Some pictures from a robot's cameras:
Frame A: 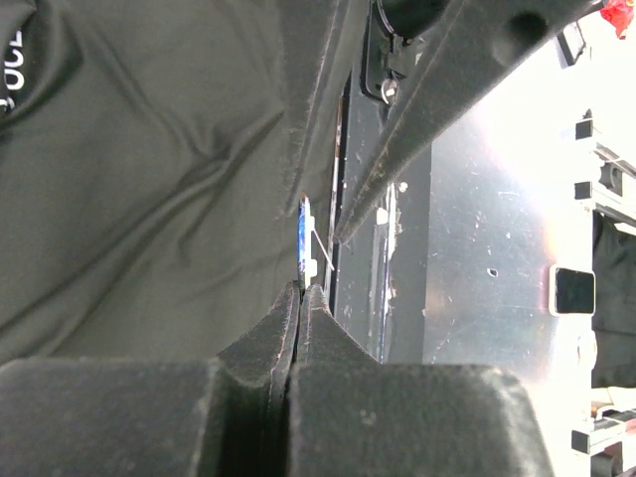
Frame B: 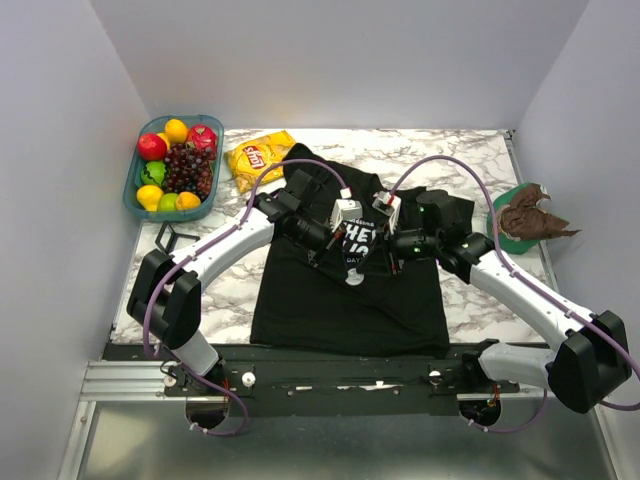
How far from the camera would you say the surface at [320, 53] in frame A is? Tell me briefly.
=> 85 millimeters from the camera.
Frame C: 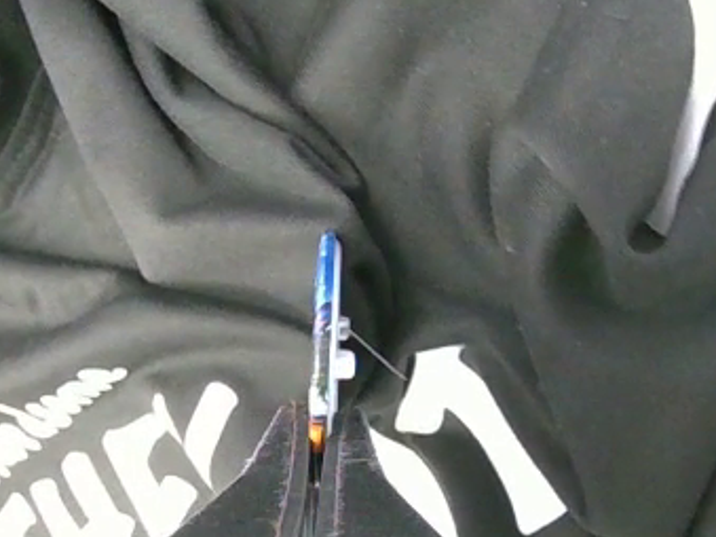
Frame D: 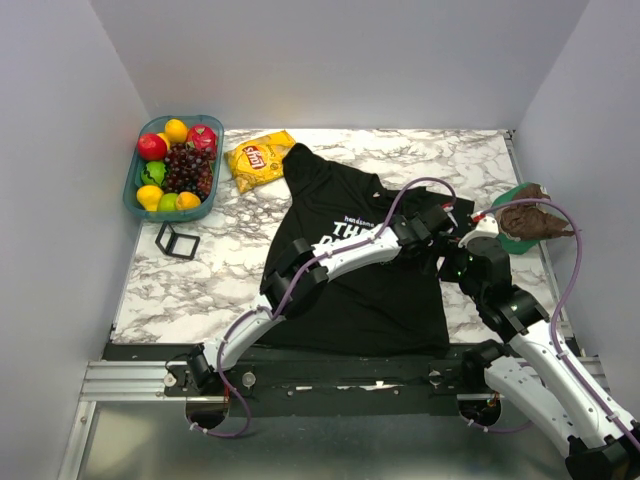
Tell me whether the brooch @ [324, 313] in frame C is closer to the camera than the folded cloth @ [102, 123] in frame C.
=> Yes
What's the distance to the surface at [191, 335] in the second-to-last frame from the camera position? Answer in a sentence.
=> It's about 193 millimeters away.
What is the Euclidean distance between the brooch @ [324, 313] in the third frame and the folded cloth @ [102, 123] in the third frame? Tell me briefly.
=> ~68 millimeters
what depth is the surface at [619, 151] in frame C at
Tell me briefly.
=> About 110 millimeters from the camera.
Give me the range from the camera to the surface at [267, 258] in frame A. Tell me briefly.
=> 317 millimeters, roughly.
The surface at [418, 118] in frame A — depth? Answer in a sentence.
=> It's 88 millimeters away.
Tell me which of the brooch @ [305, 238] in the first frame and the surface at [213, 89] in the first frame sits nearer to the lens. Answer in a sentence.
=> The brooch @ [305, 238] in the first frame is nearer.
